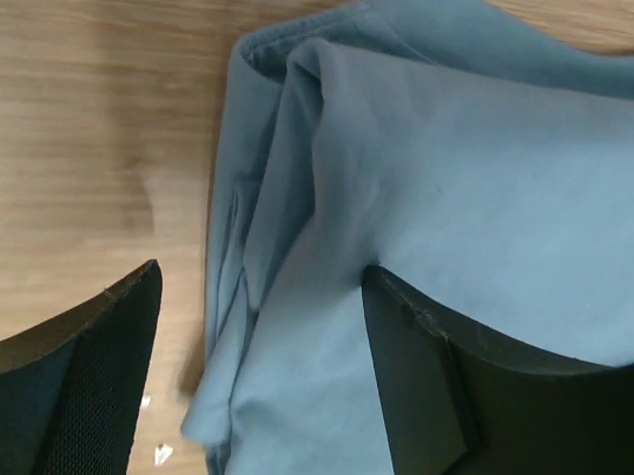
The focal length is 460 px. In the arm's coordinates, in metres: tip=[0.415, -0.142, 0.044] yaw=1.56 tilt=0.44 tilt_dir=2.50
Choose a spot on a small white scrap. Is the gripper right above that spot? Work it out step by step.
Small white scrap: pixel (163, 450)
Where the gripper would land: (254, 247)
Error right in the picture ≈ -0.045 m
Error up in the picture ≈ -0.127 m
Picture right, in the arm's axes = (cos(yaw), sin(yaw)) = (cos(1.56), sin(1.56)) = (0.011, 1.000)
Picture up, in the arm's axes = (-sin(yaw), cos(yaw)) = (-1.000, 0.011)
Move = error right · picture right + error up · picture up = -0.045 · (0.011, 1.000) + (-0.127) · (-1.000, 0.011) = (0.127, -0.046) m
Target = tip + move = (0.415, -0.142) + (0.127, -0.046) = (0.542, -0.188) m
Distance to move = √(0.127² + (-0.046)²) = 0.135 m
Lined up (within 0.02 m)? 0.135 ≥ 0.02, so no
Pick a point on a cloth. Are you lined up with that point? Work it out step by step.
Cloth: pixel (411, 132)
Where the gripper would land: (254, 247)
Error right in the picture ≈ 0.049 m
Error up in the picture ≈ 0.041 m
Picture right, in the arm's axes = (cos(yaw), sin(yaw)) = (cos(1.56), sin(1.56)) = (0.011, 1.000)
Picture up, in the arm's axes = (-sin(yaw), cos(yaw)) = (-1.000, 0.011)
Move = error right · picture right + error up · picture up = 0.049 · (0.011, 1.000) + 0.041 · (-1.000, 0.011) = (-0.040, 0.049) m
Target = tip + move = (0.415, -0.142) + (-0.040, 0.049) = (0.375, -0.093) m
Distance to move = √((-0.040)² + 0.049²) = 0.063 m
Lined up (within 0.02 m)? 0.063 ≥ 0.02, so no
